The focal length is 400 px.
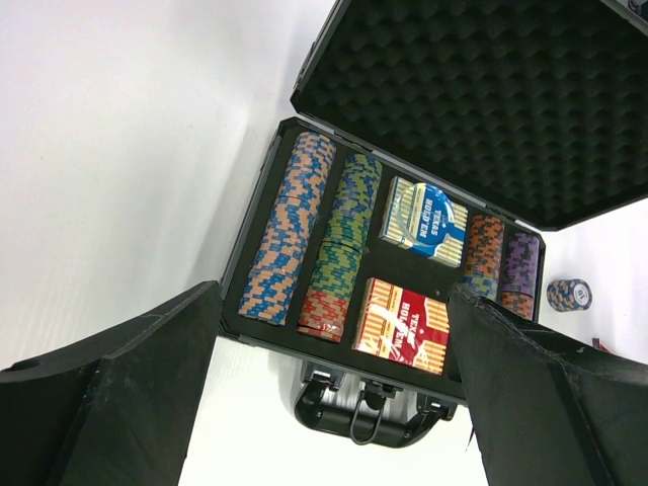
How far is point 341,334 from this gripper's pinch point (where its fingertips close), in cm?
19.3

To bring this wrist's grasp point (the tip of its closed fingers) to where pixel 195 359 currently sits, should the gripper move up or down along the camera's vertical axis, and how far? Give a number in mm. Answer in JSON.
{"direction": "down", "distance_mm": 18}

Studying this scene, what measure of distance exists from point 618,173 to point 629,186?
0.021 meters

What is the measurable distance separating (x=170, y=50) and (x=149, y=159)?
0.394 ft

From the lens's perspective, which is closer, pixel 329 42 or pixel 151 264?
pixel 329 42

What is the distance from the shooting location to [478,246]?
0.408 m

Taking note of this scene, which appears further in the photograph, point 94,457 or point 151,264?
point 151,264

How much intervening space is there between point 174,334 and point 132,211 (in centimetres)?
28.0

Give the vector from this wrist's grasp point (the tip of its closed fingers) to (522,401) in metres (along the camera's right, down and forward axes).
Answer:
(0.043, 0.017, -0.060)

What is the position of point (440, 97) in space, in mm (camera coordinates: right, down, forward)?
(97, -127, 343)

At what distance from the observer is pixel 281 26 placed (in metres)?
0.447

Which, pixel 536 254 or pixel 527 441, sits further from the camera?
pixel 536 254

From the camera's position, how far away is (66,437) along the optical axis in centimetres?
6.6

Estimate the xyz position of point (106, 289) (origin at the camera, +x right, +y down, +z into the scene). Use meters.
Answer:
(-0.187, 0.038, 0.329)

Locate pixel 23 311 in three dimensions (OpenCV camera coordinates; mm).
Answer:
(-238, 53, 305)

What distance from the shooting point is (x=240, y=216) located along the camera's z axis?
1.261ft

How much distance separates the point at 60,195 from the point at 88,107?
86 mm

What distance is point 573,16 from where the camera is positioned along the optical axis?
0.826ft

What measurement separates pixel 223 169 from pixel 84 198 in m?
0.123

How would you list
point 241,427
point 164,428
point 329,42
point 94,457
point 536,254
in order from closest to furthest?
point 94,457 < point 164,428 < point 329,42 < point 241,427 < point 536,254

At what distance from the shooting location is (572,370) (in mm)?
72

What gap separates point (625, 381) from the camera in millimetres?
61

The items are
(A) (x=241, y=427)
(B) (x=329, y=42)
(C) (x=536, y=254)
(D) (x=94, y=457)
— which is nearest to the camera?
(D) (x=94, y=457)

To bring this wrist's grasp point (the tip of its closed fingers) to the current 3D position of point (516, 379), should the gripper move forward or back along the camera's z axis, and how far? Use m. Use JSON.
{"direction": "back", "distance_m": 0.057}

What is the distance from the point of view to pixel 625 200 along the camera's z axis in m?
0.381

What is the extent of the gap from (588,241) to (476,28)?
419 millimetres

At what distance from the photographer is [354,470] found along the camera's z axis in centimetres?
37.4
